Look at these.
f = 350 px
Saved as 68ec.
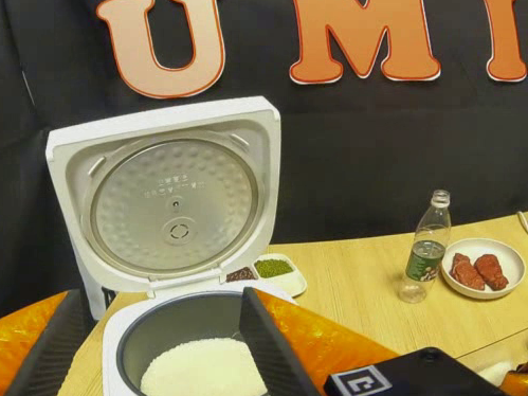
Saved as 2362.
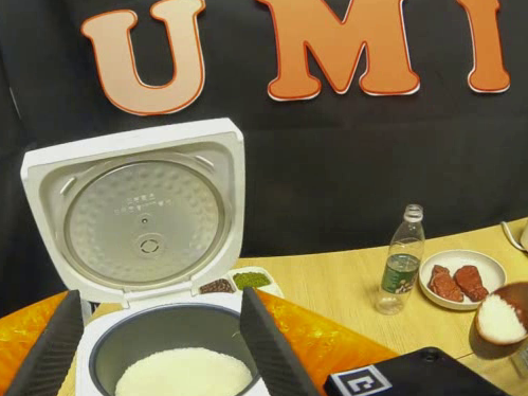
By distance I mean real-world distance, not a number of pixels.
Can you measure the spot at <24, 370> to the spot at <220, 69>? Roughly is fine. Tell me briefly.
77 centimeters or so.
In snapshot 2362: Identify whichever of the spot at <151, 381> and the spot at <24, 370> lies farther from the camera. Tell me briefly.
The spot at <151, 381> lies farther out.
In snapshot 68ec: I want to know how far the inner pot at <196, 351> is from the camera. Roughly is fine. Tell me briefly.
43 centimeters or so.
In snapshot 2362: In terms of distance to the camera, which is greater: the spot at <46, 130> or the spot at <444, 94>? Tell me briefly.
My answer is the spot at <46, 130>.
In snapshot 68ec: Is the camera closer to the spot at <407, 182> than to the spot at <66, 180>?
No.
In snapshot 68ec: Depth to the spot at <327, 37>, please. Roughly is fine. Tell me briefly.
The spot at <327, 37> sits about 66 centimeters away.
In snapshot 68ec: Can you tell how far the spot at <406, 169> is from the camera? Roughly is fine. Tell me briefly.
Maybe 77 centimeters.
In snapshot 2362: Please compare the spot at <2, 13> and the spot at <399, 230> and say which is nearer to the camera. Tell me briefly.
The spot at <399, 230> is nearer the lens.
